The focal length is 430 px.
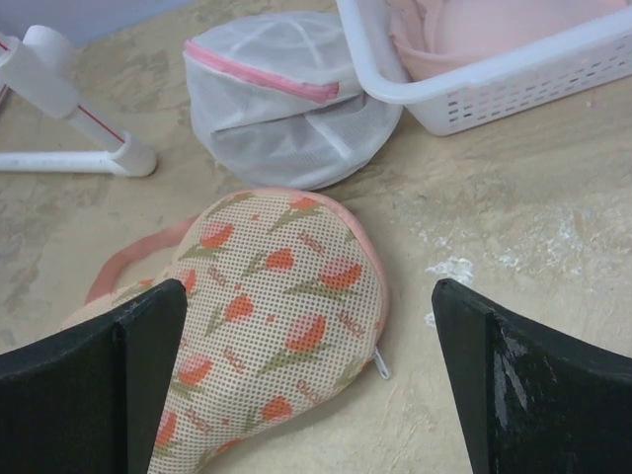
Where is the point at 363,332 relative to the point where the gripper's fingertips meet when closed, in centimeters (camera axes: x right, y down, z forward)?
(3.5, 4.6, 13.8)

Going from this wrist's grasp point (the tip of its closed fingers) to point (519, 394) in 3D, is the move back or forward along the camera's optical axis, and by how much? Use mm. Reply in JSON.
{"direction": "back", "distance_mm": 61}

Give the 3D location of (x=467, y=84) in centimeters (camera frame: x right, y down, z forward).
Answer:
(8.8, -8.8, 25.0)

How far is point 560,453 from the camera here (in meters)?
0.07

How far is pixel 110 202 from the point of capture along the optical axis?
48.0 cm

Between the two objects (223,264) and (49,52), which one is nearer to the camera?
(223,264)

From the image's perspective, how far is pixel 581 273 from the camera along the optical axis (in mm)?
281

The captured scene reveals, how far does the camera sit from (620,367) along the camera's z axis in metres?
0.07

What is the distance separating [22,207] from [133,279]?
0.789 ft

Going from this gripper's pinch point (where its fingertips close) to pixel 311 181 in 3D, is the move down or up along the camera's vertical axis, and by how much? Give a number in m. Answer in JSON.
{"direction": "up", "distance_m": 0.061}

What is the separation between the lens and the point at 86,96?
583 millimetres

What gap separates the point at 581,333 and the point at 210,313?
0.25 metres

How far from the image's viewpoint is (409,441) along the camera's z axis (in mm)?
280

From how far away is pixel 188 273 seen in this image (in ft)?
1.10

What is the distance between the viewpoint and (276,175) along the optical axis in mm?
338

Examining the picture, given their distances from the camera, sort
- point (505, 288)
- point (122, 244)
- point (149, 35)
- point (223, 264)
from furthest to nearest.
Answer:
point (149, 35) > point (122, 244) > point (223, 264) > point (505, 288)

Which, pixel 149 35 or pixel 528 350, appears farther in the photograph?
pixel 149 35

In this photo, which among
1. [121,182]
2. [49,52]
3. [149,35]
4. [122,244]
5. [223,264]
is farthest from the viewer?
[149,35]

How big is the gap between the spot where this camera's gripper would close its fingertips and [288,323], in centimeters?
14.6

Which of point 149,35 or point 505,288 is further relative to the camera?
point 149,35

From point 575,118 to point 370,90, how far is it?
0.17 metres

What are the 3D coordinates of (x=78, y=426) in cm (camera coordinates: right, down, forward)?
(-4.6, 3.7, 8.1)

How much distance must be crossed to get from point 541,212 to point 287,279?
18.7 centimetres

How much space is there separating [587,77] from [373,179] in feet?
0.56

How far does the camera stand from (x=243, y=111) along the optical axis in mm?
308

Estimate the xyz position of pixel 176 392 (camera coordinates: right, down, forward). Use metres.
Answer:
(-0.098, 0.109, 0.296)

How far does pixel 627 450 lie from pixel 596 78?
33.1cm
